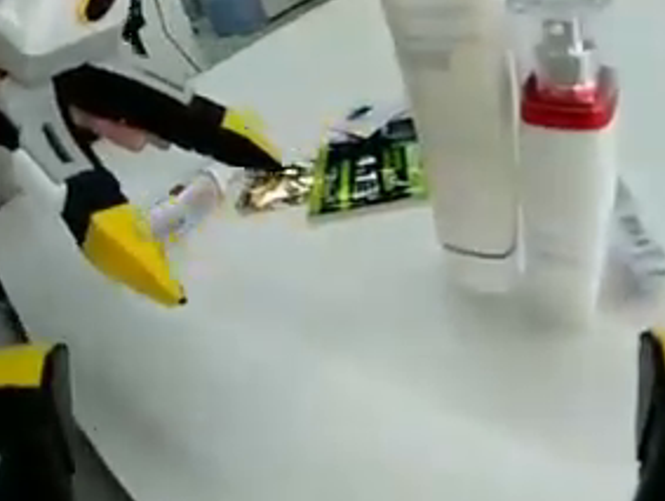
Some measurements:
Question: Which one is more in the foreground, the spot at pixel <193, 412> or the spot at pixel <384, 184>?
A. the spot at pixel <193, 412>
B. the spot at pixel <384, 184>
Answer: A

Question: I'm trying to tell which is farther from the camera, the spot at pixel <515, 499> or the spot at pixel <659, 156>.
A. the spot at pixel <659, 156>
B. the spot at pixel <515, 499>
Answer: A

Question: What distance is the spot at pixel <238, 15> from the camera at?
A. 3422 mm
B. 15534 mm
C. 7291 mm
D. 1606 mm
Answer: A

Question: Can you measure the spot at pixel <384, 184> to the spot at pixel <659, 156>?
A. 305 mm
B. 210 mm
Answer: B

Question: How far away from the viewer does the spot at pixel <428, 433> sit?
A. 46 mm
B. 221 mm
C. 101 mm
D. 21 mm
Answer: B

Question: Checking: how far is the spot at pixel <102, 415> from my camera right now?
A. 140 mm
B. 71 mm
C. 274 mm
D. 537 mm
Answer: C

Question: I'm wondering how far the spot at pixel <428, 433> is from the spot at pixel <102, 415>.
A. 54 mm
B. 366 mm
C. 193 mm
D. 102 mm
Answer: C

